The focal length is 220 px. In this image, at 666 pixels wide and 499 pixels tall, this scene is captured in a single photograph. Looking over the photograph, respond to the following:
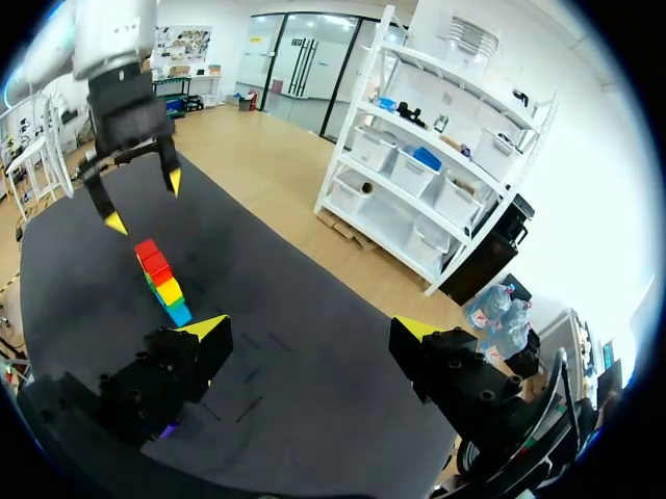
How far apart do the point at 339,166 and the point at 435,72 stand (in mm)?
1071

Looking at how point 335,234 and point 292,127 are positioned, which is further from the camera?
point 292,127

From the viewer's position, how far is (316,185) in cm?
216.2

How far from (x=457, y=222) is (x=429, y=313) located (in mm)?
670

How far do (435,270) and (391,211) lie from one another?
655mm

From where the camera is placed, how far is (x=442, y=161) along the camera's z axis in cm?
138.6

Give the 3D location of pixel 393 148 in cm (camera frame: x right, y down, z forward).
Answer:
(46.8, -58.3, 122.2)

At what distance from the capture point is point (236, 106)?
3.553 m

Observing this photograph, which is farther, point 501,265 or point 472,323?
point 472,323

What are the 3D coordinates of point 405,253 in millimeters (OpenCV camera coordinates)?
(634, 82, 1522)

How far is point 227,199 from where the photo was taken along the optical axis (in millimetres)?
532

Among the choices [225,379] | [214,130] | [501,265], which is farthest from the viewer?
[214,130]

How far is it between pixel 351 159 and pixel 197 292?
132.7 centimetres

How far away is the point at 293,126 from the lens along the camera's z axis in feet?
11.067

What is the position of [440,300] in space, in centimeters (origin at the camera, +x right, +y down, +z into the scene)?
(96.5, 46.7, 150.4)

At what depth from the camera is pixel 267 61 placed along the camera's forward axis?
2927 millimetres

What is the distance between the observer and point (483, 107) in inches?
40.30

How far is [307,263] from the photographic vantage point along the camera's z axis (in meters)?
0.460

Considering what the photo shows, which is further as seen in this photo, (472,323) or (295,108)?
(295,108)

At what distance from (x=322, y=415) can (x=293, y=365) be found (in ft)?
0.310

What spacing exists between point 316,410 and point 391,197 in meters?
1.854

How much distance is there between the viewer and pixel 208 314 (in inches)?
12.58

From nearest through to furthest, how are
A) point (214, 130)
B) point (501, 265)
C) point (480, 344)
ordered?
point (501, 265) → point (480, 344) → point (214, 130)
